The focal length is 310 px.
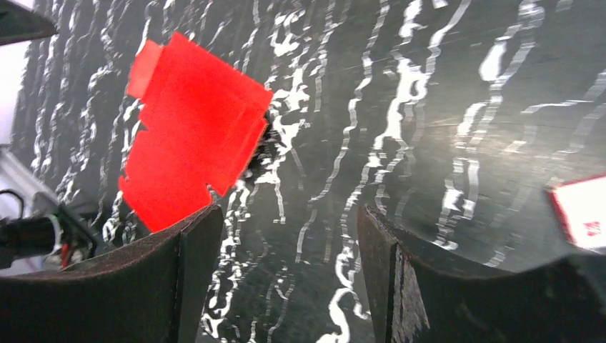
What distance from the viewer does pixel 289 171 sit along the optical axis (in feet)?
0.974

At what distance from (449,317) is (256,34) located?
1.052 ft

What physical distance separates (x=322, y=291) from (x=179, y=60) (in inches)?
12.21

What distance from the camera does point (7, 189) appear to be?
58.8 centimetres

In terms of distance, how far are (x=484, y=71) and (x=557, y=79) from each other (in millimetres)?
43

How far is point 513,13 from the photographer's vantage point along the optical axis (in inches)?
8.35

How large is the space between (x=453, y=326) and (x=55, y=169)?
64.4cm

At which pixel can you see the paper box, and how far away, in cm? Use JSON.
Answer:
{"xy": [189, 136], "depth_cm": 36.1}

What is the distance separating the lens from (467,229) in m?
0.224

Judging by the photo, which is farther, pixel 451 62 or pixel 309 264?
pixel 309 264

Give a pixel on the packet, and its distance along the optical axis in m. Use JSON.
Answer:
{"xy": [582, 211], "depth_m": 0.181}

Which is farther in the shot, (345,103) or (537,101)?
(345,103)

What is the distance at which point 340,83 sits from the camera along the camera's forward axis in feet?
0.896

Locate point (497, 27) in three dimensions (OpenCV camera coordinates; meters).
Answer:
(0.137, -0.104, 0.217)

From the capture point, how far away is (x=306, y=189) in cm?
28.7

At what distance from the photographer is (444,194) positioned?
23.2 cm

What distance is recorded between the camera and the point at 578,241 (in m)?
0.182

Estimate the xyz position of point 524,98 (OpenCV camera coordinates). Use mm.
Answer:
(150, -51, 208)
